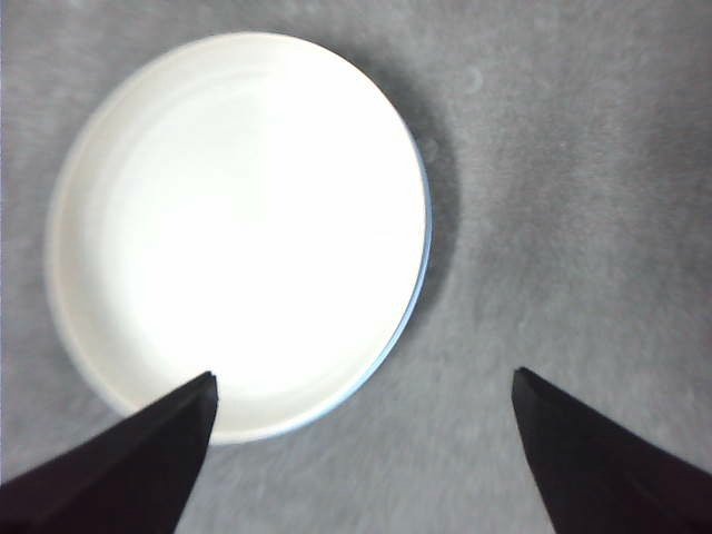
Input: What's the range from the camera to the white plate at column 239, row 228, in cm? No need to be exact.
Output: 28 centimeters
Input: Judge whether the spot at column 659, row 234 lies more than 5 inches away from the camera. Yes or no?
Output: Yes
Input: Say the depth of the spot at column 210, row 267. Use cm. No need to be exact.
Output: 28 centimeters
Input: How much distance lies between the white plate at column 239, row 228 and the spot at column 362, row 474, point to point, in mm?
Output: 146 millimeters
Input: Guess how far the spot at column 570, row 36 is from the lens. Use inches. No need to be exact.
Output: 10 inches
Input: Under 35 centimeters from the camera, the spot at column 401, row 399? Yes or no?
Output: Yes
